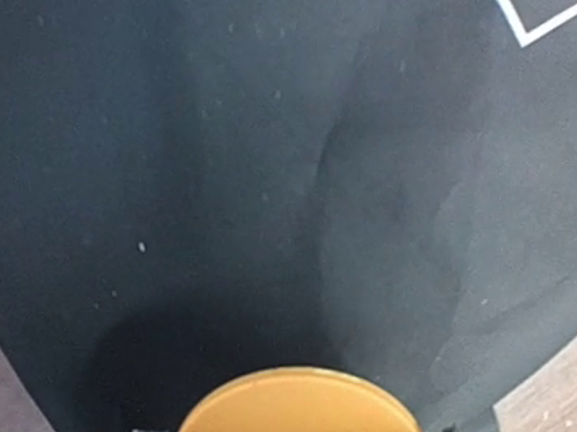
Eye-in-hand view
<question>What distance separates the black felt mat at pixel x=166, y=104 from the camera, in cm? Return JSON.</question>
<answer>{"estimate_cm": 11.7}</answer>
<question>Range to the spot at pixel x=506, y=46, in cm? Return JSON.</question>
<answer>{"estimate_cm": 12.4}</answer>
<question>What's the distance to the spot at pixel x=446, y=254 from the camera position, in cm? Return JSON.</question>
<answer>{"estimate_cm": 12.7}</answer>
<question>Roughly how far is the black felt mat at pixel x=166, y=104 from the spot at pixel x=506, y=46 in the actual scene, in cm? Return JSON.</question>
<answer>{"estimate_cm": 8.4}</answer>
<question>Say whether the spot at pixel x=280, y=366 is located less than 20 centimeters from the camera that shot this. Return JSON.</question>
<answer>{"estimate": true}</answer>
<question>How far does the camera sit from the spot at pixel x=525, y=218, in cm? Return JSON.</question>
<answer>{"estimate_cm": 12.9}</answer>
